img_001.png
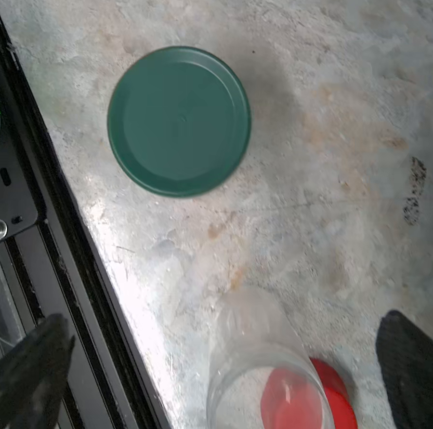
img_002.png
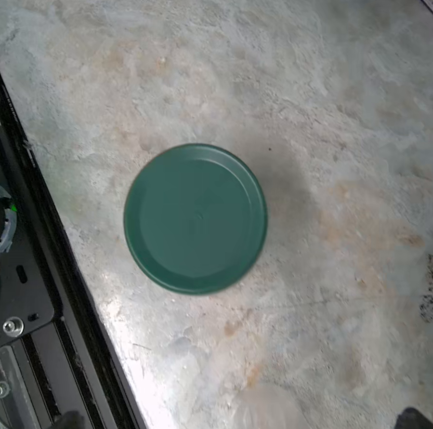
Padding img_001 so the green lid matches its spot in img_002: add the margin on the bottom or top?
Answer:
top
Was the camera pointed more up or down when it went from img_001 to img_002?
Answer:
up
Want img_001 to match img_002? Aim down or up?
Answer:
up
